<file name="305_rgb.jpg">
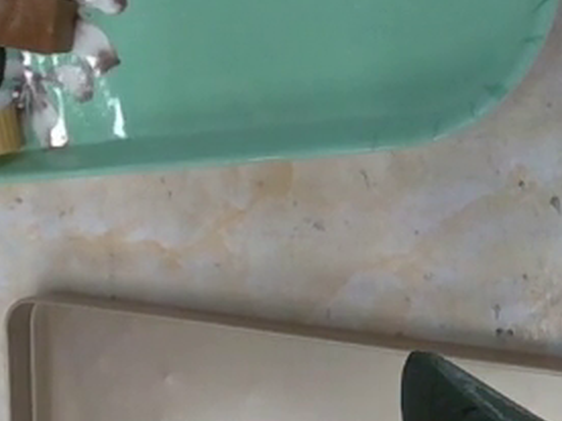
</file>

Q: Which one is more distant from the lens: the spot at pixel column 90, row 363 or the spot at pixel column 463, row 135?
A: spot at pixel column 90, row 363
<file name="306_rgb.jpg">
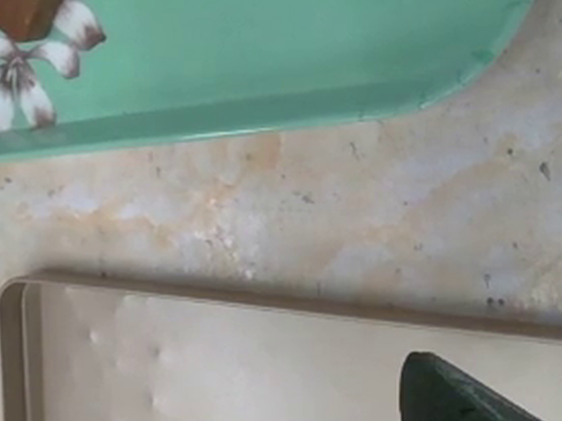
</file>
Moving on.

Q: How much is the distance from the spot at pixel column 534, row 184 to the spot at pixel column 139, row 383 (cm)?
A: 15.8
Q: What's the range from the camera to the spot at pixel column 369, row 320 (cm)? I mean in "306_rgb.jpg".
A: 28.0
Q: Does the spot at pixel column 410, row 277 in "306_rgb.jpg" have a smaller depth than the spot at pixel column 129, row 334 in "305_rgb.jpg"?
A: yep
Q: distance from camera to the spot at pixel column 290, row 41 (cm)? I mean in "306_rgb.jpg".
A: 27.9
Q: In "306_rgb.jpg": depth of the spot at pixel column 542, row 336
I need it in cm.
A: 25.8
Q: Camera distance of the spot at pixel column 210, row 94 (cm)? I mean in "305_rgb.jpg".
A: 29.6
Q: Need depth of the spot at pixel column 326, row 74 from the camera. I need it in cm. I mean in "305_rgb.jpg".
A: 27.8
